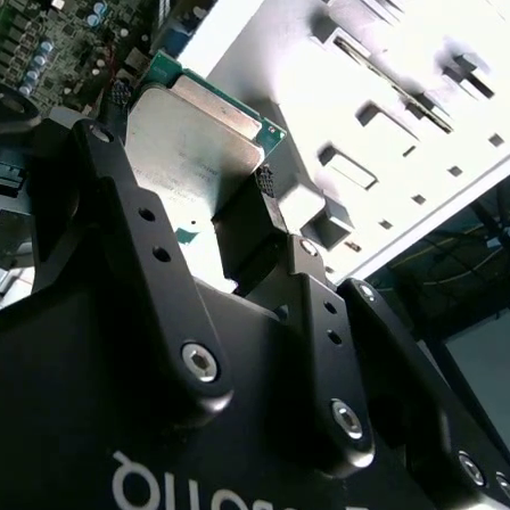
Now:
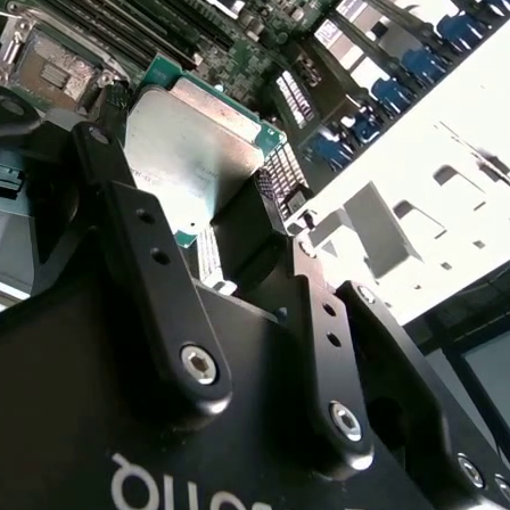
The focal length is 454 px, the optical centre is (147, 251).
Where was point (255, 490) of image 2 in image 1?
on the gripper
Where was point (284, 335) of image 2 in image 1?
on the gripper
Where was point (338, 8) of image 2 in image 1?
out of view
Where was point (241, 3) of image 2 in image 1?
out of view
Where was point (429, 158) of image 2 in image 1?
[349, 95]
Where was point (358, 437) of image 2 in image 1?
on the gripper
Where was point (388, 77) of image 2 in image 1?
out of view
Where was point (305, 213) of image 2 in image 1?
hidden
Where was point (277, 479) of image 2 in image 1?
on the gripper
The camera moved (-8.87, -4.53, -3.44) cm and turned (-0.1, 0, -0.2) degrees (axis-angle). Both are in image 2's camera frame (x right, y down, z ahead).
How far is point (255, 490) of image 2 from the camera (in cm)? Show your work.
In image 1: it moves with the camera, so can't triangulate
Depth ≈ 6.8 cm
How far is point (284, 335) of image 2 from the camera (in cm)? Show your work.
In image 1: it moves with the camera, so can't triangulate
Depth ≈ 9.8 cm
